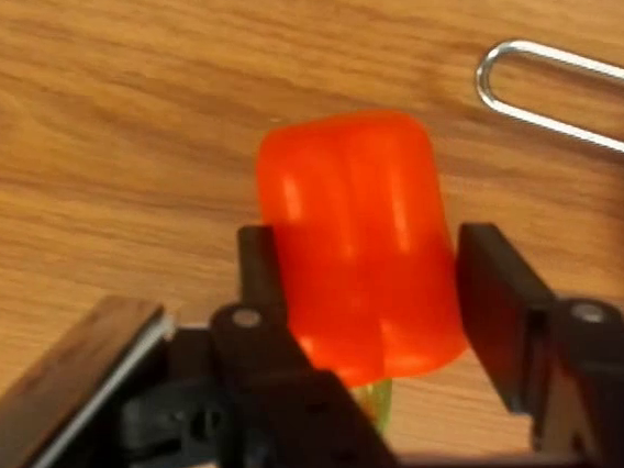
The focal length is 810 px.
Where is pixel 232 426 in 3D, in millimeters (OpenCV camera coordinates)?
(-12, 27, 116)

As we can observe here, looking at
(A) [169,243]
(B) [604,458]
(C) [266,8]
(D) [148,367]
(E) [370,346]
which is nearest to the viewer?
(B) [604,458]

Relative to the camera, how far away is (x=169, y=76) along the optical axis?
9.81 inches

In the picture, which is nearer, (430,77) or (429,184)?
(429,184)

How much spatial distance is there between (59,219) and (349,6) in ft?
0.393

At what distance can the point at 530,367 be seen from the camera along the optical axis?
0.141 metres

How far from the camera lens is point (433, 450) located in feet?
1.054

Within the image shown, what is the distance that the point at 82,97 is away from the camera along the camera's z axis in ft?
0.824

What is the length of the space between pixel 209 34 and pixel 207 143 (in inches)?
1.40

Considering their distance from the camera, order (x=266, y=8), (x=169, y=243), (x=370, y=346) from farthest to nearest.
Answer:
(x=169, y=243), (x=266, y=8), (x=370, y=346)

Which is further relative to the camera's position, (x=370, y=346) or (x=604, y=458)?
(x=370, y=346)

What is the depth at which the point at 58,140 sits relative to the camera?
25.7 cm

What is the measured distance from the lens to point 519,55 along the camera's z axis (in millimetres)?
251

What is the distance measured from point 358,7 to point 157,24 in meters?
0.061

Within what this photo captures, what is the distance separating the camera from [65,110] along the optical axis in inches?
9.95

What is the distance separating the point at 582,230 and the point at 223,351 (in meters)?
0.194

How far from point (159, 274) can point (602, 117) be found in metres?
0.154

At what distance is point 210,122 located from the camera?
0.840ft

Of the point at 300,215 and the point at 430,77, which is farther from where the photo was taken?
the point at 430,77

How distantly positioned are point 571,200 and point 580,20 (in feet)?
0.198

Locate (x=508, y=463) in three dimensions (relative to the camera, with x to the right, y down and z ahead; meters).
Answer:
(0.023, 0.027, 0.101)

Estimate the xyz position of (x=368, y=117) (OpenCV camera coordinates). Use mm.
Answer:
(12, -26, 178)

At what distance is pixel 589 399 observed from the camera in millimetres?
105
